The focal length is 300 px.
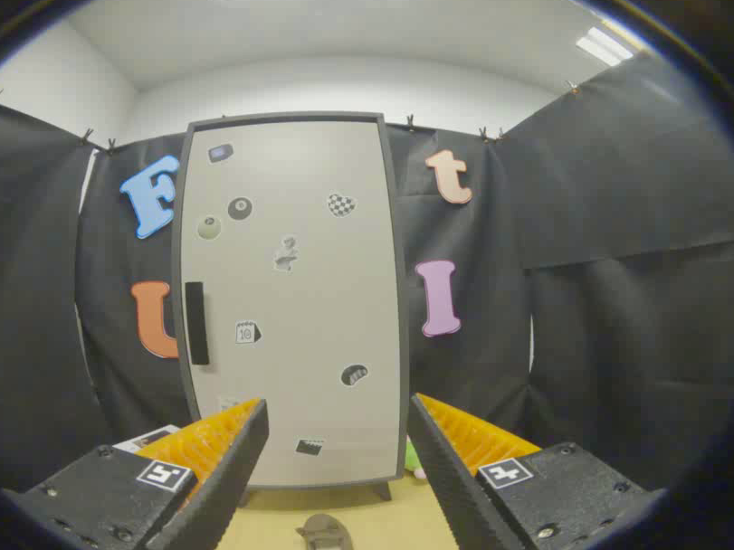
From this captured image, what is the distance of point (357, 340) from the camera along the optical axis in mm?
477

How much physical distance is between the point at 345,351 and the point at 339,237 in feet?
0.709

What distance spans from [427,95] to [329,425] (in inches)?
70.48

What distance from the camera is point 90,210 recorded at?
0.781 meters

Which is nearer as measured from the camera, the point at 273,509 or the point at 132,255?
the point at 273,509

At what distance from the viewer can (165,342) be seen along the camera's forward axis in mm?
795

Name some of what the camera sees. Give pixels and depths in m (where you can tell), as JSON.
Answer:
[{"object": "grey-brown shoe", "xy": [328, 547]}, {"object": "black vertical handle", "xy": [197, 323], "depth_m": 0.400}, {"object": "yellow floor", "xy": [395, 537]}, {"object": "shoe cabinet", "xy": [296, 301], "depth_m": 0.462}]

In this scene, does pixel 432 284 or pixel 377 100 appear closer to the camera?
pixel 432 284

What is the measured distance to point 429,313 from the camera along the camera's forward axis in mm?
1062

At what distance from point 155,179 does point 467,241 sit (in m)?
1.276

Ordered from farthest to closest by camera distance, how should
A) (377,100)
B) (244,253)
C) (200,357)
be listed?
(377,100) → (244,253) → (200,357)

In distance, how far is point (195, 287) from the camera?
0.407m

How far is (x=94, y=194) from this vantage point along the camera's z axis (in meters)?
0.796

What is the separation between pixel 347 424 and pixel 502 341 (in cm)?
89.6

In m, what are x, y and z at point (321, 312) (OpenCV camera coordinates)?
(-0.072, 0.069, 0.469)

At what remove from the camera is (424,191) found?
1.135m

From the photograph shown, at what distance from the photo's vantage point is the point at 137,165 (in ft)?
2.928

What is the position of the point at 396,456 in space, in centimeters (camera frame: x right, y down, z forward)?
(7.1, 40.3, 47.6)
